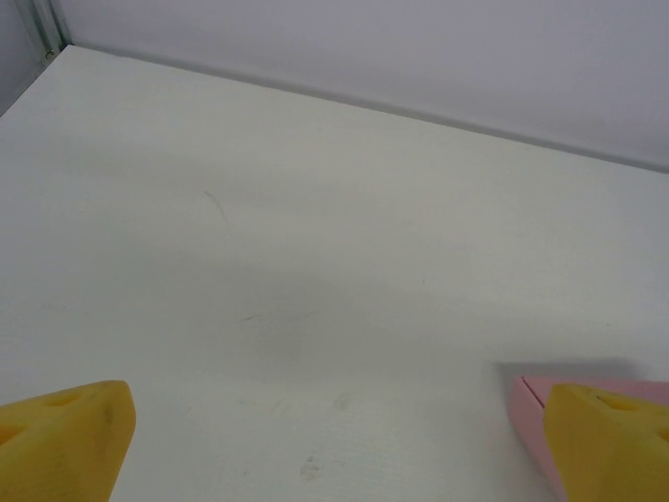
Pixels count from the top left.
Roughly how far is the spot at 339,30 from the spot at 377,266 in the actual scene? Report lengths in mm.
approx. 307 mm
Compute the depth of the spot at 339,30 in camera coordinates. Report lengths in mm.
approx. 503 mm
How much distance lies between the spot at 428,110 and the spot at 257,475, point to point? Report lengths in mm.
approx. 504 mm
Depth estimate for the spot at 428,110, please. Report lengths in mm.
approx. 584 mm
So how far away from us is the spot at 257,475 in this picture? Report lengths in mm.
approx. 277 mm
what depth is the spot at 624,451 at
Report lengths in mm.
approx. 68 mm
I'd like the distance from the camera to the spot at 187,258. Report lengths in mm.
approx. 363 mm
